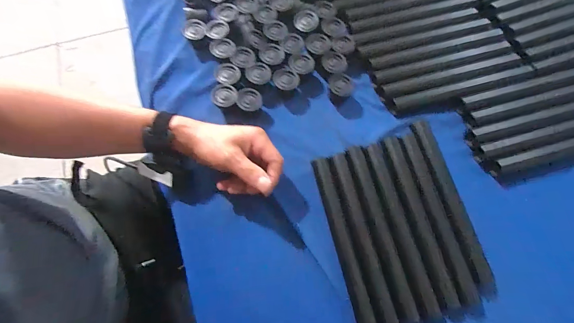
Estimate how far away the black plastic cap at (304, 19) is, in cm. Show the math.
Edges: (293, 20), (319, 20)
Physical size ≈ 4.1 cm
Apparent size = 319 − 293 = 26 px
Focal length ≈ 280 px
Distance = focal length × physical size ÷ apparent size = 280 × 4.1 ÷ 26 = 44.2 cm
